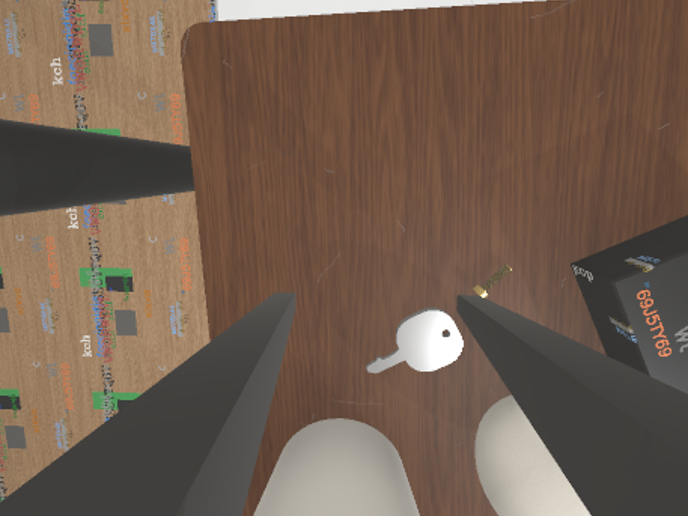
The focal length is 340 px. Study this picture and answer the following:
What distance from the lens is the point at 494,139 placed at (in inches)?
5.46

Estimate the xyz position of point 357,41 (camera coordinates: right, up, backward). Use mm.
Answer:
(6, 90, -130)

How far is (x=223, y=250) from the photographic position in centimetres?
15.6

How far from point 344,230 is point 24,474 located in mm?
1621

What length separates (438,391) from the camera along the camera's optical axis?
6.69 inches

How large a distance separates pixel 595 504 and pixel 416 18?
15.4cm

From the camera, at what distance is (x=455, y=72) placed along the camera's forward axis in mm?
132

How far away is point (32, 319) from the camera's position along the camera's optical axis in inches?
40.94

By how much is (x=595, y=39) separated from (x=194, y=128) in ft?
0.558

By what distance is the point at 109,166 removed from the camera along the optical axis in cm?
38.4

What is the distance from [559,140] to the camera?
0.453 feet

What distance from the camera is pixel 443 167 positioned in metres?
0.143

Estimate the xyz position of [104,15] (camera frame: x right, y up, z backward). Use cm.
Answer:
(-62.6, 63.4, -80.9)
